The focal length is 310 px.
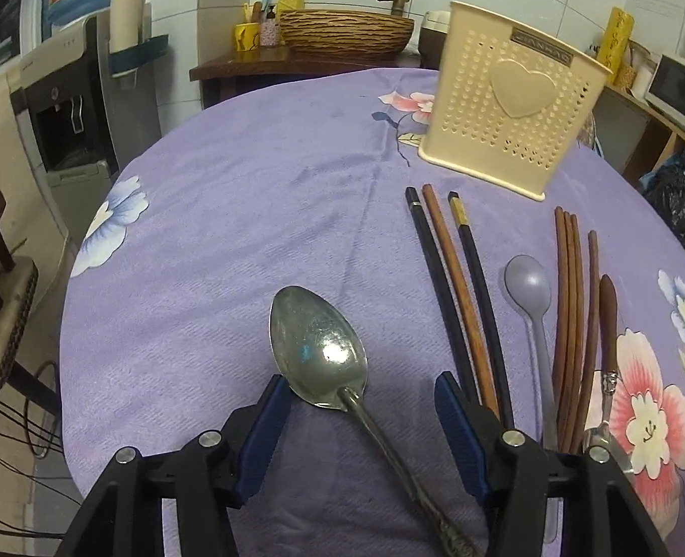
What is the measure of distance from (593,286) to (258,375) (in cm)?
23.4

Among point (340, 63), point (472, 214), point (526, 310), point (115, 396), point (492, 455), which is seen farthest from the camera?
point (340, 63)

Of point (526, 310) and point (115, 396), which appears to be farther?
point (526, 310)

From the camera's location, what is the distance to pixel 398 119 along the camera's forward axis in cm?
32.5

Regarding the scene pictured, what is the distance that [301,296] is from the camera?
0.434ft

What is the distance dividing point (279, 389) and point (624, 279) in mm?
295

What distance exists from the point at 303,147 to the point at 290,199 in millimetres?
80

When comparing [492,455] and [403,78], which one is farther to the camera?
[403,78]

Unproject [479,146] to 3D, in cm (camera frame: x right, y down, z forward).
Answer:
(11.9, -11.9, 23.6)

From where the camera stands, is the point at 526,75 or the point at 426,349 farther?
the point at 526,75

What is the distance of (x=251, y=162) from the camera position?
23.6cm

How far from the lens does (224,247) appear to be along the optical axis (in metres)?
0.17

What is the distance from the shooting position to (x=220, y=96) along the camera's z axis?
0.74 metres

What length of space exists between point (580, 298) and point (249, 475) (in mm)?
217

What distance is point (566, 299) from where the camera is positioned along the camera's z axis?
0.17 m

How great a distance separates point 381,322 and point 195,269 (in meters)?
0.11

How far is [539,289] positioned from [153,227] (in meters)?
0.25

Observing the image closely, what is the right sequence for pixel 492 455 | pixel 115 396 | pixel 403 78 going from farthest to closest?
pixel 403 78, pixel 115 396, pixel 492 455

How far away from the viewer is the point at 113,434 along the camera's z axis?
97 mm

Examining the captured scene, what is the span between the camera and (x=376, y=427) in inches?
4.46

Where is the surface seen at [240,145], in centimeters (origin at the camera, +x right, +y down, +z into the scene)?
(-9.6, -12.4, 25.7)

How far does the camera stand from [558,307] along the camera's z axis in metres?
0.16

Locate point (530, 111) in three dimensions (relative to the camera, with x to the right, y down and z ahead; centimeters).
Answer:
(15.0, -14.1, 19.1)
